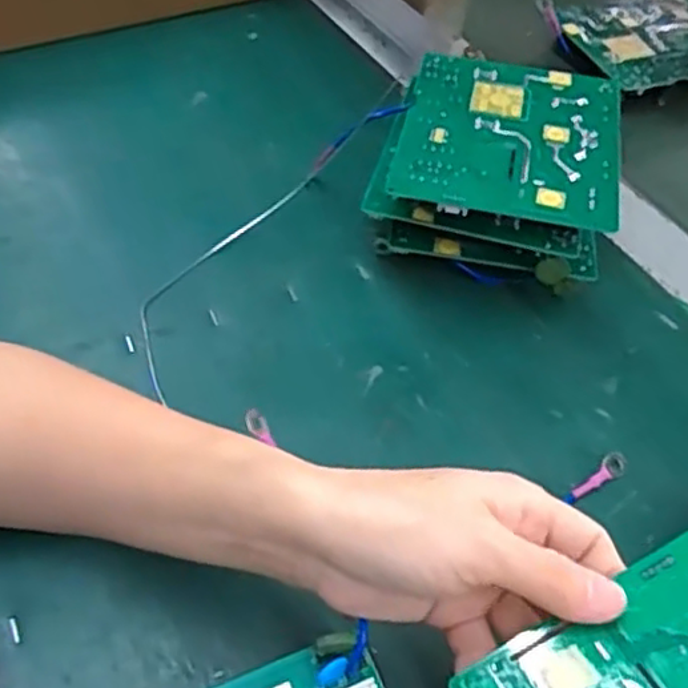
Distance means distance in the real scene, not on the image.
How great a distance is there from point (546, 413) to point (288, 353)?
0.443 feet

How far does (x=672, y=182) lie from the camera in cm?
53.1

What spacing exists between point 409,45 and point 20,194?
295mm

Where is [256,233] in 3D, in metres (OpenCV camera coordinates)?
(-0.052, -0.065, 0.454)

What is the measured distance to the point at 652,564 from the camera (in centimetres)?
27.4

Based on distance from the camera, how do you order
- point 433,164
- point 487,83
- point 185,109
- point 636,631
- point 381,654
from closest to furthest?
point 636,631, point 381,654, point 433,164, point 487,83, point 185,109

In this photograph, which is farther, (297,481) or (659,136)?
(659,136)

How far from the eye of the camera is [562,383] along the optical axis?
1.364 ft

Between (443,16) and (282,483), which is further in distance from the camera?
(443,16)

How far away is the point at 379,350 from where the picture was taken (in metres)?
0.417

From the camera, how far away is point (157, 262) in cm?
43.6

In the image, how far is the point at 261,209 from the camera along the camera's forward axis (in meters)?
0.465

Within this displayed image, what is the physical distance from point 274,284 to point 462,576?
225mm

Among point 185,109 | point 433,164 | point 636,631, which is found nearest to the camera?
point 636,631

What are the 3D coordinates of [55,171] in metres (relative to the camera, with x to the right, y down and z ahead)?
(-0.180, -0.108, 0.469)

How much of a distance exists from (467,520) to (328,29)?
1.425 ft

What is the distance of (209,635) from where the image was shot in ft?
1.079

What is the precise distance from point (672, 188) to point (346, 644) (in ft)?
1.272

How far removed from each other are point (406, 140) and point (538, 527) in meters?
0.227

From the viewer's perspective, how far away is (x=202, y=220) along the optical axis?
46.0cm

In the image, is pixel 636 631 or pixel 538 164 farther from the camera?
pixel 538 164

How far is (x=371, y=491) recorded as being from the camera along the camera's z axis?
26.4 centimetres

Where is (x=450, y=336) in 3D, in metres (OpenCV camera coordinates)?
(0.057, -0.005, 0.427)
